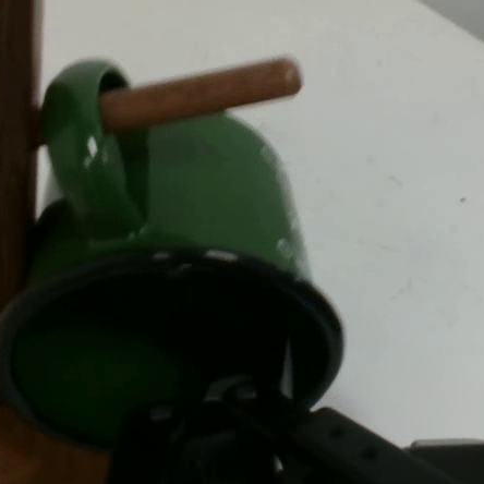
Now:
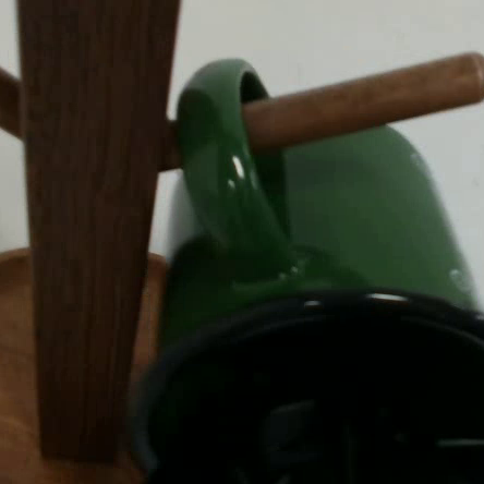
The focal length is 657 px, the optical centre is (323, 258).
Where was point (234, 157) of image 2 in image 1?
[91, 137]
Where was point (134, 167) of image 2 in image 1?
[7, 144]
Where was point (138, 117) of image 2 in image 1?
[7, 104]
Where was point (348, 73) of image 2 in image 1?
[256, 60]
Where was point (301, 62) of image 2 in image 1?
[211, 49]
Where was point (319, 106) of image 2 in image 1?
[162, 97]
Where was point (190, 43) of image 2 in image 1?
[102, 28]
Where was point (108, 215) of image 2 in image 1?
out of view
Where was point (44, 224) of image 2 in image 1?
out of view
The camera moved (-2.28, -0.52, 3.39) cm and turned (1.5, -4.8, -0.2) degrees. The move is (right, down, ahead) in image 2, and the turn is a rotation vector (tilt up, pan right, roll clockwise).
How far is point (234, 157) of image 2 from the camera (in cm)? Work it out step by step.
Same point in image 1: (91, 137)
Lens distortion: small
Corrected for the turn = (91, 137) rotated by (-1.5, 4.8, 0.2) degrees = (153, 157)
Parallax in x = 153 − 234 = -81 px
Pixels from centre = 153 − 323 = -170 px
Depth = (focal length × move right − pixels from centre × move ahead) / parallax = (657 × (-2.28) − (-170) × 3.39) / (-81) = (-1497.96 − (-576.3)) / (-81) = -921.66 / (-81) = 11.4 cm
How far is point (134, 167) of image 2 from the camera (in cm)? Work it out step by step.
Same point in image 1: (7, 144)
Lens distortion: small
Corrected for the turn = (7, 144) rotated by (-1.5, 4.8, 0.2) degrees = (74, 164)
Parallax in x = 74 − 134 = -60 px
Pixels from centre = 74 − 323 = -249 px
Depth = (focal length × move right − pixels from centre × move ahead) / parallax = (657 × (-2.28) − (-249) × 3.39) / (-60) = (-1497.96 − (-844.11)) / (-60) = -653.85 / (-60) = 10.9 cm
